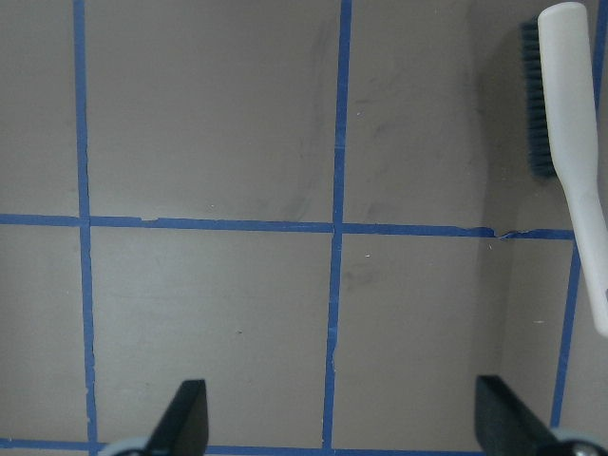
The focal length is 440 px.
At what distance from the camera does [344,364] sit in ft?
1.478

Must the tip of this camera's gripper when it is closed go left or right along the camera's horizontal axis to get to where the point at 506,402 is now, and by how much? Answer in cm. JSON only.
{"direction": "right", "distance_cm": 4.5}

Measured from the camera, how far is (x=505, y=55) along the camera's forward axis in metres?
0.407

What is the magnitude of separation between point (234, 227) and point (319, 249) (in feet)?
0.283

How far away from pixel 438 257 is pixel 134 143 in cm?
31.3

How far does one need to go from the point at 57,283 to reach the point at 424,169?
377mm

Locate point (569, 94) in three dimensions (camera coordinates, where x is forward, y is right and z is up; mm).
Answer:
(359, 214, 107)

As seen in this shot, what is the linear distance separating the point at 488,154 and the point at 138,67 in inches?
13.33

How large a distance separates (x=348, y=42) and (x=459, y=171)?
0.527 feet

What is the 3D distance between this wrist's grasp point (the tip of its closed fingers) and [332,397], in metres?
0.319

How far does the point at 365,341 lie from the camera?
447mm

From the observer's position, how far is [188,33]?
40.0cm

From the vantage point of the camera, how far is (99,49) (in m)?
0.400

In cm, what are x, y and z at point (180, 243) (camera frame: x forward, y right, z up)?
(43.0, -12.6, -1.8)

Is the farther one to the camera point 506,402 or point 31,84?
point 31,84

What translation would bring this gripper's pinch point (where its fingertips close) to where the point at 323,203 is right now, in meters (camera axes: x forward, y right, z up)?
(0.266, 0.003, 0.081)

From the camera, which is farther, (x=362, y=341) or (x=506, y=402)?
(x=362, y=341)

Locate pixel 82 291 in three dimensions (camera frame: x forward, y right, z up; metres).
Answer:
(0.436, -0.226, -0.066)

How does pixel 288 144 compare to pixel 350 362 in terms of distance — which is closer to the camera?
pixel 288 144

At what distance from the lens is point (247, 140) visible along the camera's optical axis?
41.6 centimetres

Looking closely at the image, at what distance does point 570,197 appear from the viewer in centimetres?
37.2

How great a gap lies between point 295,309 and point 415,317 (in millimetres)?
121

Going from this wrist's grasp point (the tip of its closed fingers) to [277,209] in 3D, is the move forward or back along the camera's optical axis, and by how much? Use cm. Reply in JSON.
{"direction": "forward", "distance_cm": 26.7}

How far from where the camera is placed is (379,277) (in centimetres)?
43.8

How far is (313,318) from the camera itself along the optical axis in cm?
44.3
